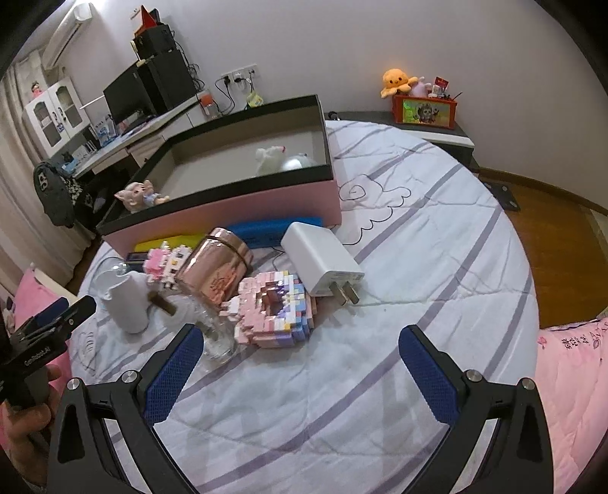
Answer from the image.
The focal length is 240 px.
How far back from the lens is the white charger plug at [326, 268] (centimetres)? 14.0
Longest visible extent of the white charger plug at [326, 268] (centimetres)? 6.5
